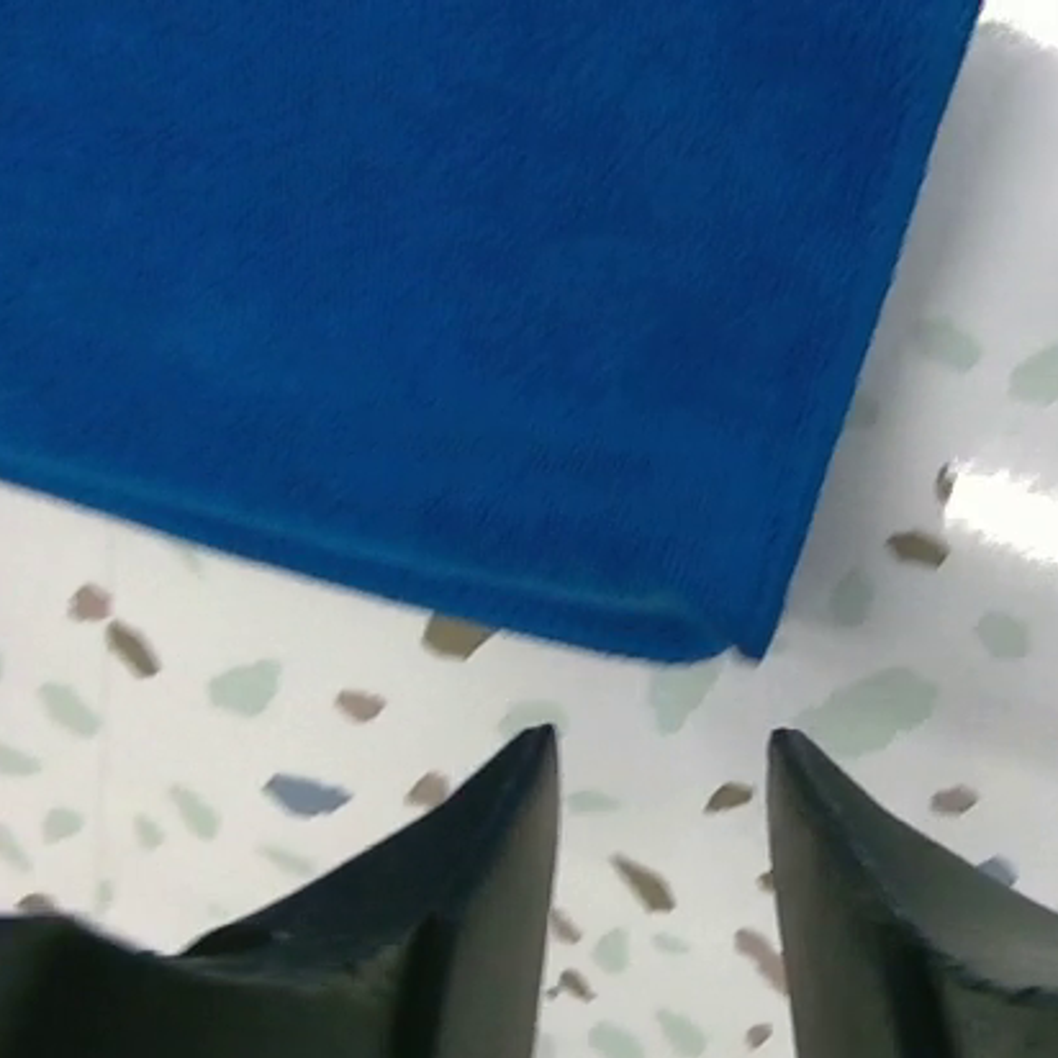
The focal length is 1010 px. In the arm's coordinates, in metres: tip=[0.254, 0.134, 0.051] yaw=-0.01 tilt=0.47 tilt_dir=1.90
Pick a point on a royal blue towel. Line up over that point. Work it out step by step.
Royal blue towel: pixel (453, 306)
Where the gripper would land: (698, 642)
Error right in the picture ≈ -0.040 m
Error up in the picture ≈ 0.059 m
Picture right, in the arm's axes = (cos(yaw), sin(yaw)) = (cos(-0.01), sin(-0.01)) = (1.000, -0.010)
Picture up, in the arm's axes = (-sin(yaw), cos(yaw)) = (0.010, 1.000)
Move = error right × picture right + error up × picture up = -0.040 × (1.000, -0.010) + 0.059 × (0.010, 1.000) = (-0.039, 0.059) m
Goal = tip + move = (0.254, 0.134) + (-0.039, 0.059) = (0.215, 0.193) m
Length of the move = √((-0.039)² + 0.059²) = 0.071 m
Lined up before the move (within 0.02 m)? 0.071 ≥ 0.02, so no
